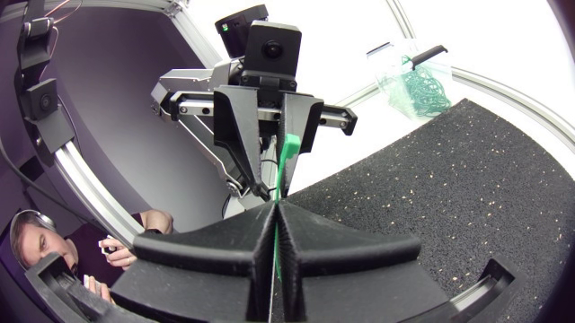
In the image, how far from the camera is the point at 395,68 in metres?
0.358

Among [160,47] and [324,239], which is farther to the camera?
[160,47]

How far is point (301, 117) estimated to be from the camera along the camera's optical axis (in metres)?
0.138

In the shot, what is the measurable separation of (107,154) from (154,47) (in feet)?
5.262

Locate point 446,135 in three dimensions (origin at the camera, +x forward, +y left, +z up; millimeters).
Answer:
(334, -367, 36)

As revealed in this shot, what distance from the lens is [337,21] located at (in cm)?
64.1

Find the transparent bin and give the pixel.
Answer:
(409, 85)

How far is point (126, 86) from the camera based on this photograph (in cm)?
137.5

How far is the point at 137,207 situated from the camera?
1096 millimetres

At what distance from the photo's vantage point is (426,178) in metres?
0.303

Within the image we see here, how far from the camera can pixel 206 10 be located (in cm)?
63.1

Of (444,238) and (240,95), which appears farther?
(444,238)

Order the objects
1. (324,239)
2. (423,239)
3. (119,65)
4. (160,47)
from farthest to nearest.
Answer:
(160,47), (119,65), (423,239), (324,239)

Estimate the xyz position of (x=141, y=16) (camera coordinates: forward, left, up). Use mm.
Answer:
(1766, 1796, 1764)

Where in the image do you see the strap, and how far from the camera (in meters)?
[291,142], 0.088 meters

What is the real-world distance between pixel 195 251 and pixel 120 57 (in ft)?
7.267

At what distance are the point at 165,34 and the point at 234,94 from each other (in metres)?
3.081

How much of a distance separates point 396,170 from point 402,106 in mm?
222

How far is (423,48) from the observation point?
42.3 centimetres
